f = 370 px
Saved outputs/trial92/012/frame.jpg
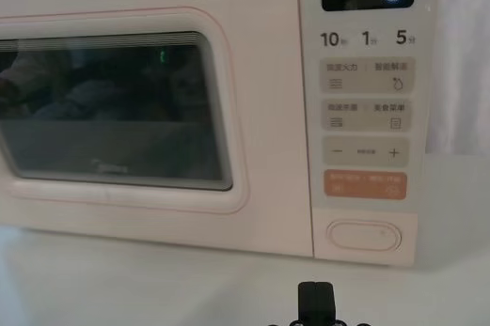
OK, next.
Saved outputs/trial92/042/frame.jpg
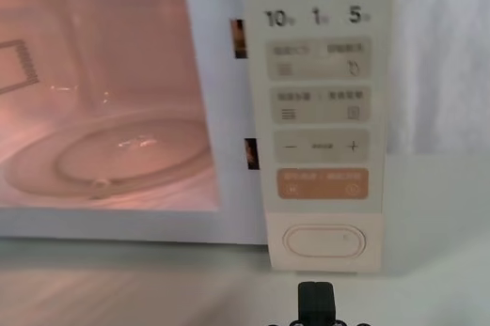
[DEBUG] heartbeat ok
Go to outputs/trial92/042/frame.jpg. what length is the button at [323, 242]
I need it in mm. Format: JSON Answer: {"answer_mm": 60}
